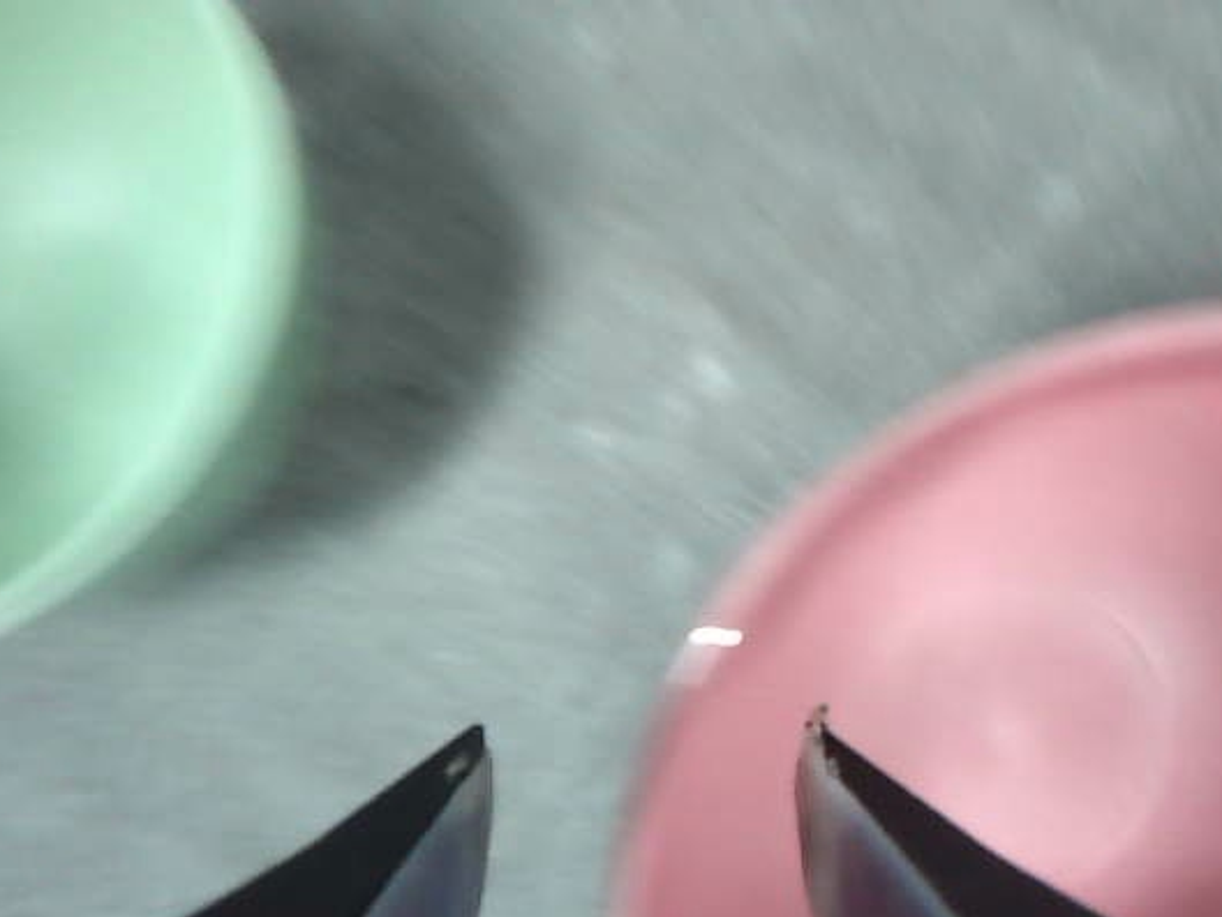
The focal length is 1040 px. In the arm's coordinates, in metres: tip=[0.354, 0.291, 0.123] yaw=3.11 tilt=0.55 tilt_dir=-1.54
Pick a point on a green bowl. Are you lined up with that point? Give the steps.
Green bowl: at (102, 197)
Where the gripper would land: (659, 785)
Error right in the image: about -0.134 m
Error up in the image: about 0.131 m
Image right, in the arm's axes = (cos(yaw), sin(yaw)) = (cos(3.11), sin(3.11)) = (-1.000, 0.032)
Image up, in the arm's axes = (-sin(yaw), cos(yaw)) = (-0.032, -1.000)
Move = error right * image right + error up * image up = -0.134 * (-1.000, 0.032) + 0.131 * (-0.032, -1.000) = (0.130, -0.135) m
Goal = tip + move = (0.354, 0.291) + (0.130, -0.135) = (0.484, 0.156) m
Distance to move = sqrt(0.130^2 + (-0.135)^2) = 0.187 m
Lined up (within 0.02 m)? 0.187 >= 0.02, so no
